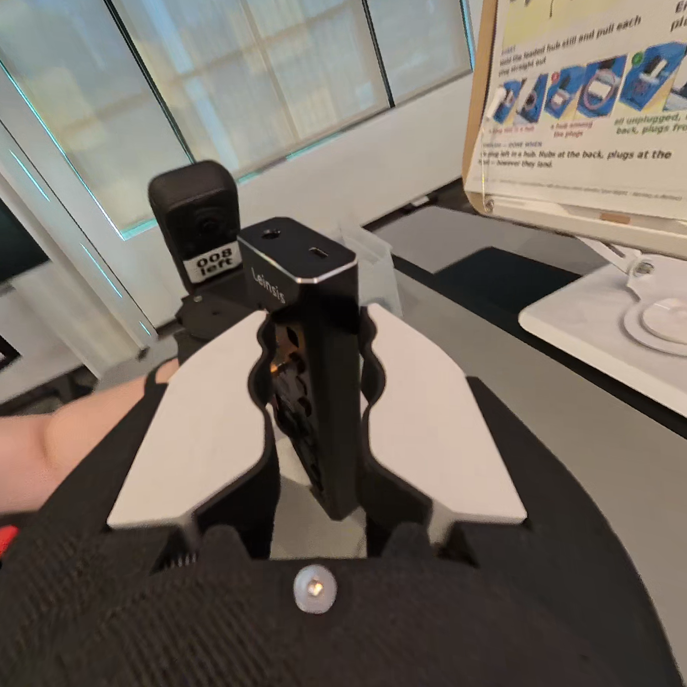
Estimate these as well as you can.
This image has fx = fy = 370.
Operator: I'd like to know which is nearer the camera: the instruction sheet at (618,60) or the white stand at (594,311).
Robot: The instruction sheet.
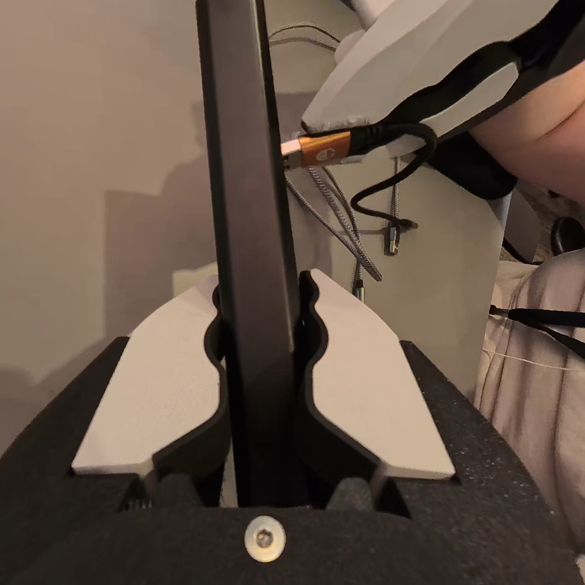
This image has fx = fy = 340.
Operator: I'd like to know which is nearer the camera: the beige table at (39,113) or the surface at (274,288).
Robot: The surface at (274,288).
